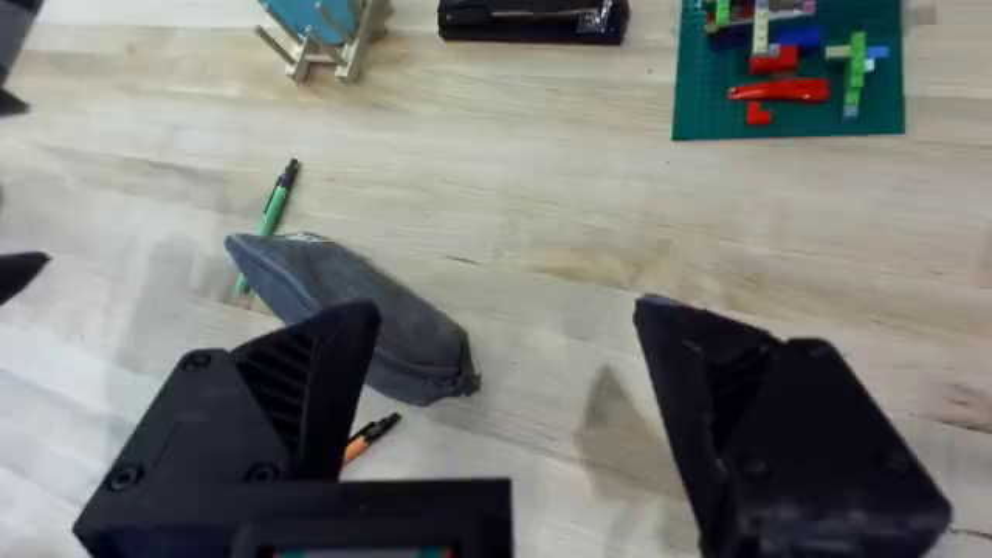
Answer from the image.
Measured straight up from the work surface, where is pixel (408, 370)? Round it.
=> It's 0.05 m up.
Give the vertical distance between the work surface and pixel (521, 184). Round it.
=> Its height is 0.00 m.
